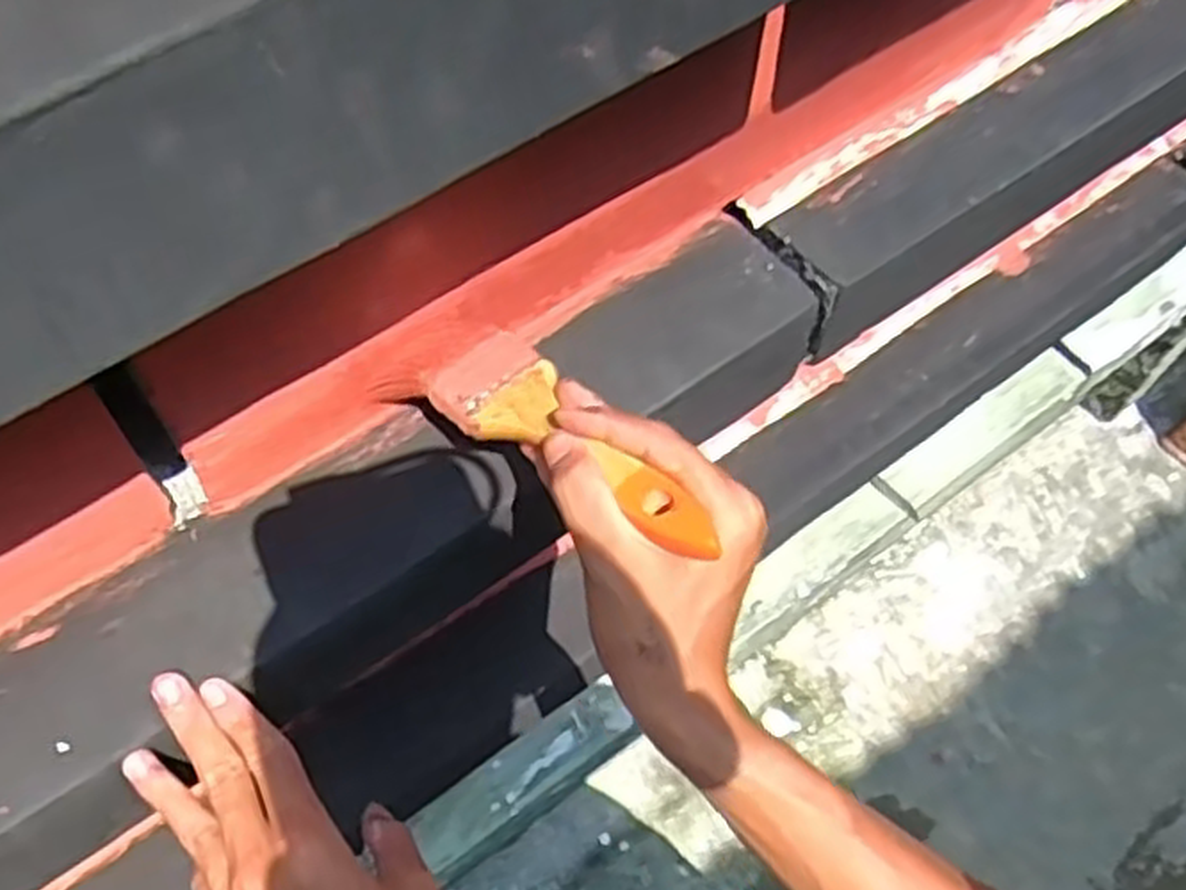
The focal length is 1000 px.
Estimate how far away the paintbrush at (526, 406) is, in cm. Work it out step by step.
Edges: (459, 356), (715, 560)
True size parallel to the image plane ≈ 13.8 cm
Size in the image = √((715 − 459)² + (560 − 356)²) = 327 px
Depth = focal length × true size ÷ size in the image = 1000 × 13.8 ÷ 327 = 42.2 cm
